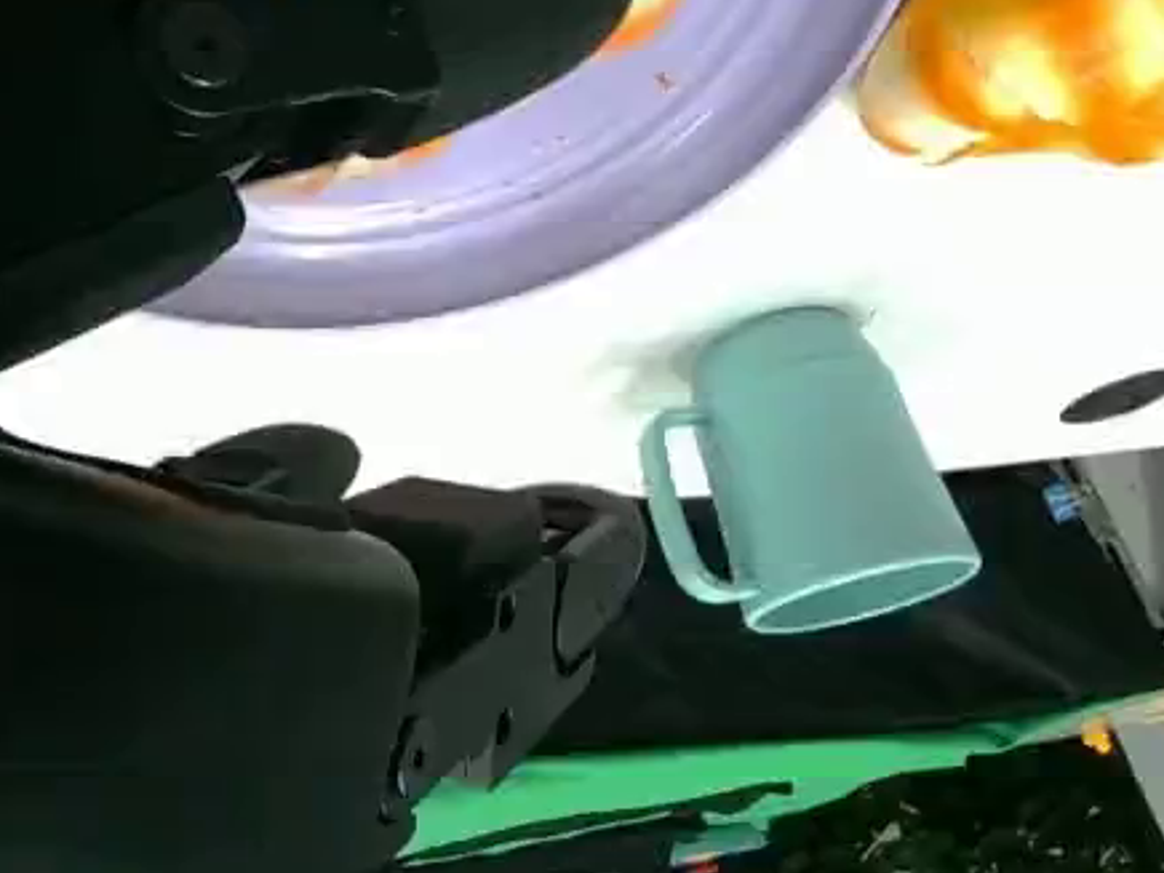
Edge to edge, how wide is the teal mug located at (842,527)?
Somewhere near 9.4 cm.
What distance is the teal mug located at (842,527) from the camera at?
It's 32.3 cm away.
